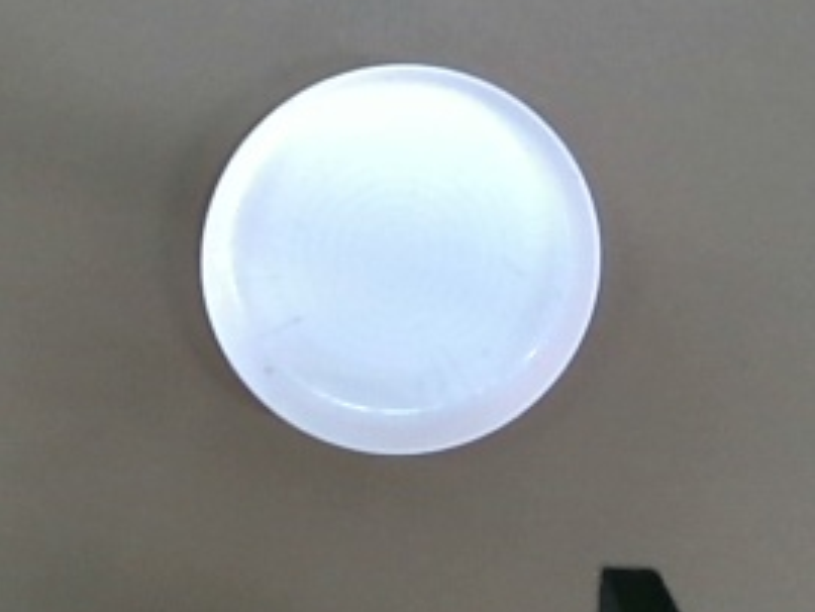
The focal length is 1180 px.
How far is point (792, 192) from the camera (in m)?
0.56
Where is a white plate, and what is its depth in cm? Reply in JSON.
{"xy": [401, 237], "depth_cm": 55.7}
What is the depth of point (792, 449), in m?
0.58
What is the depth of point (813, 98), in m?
0.56
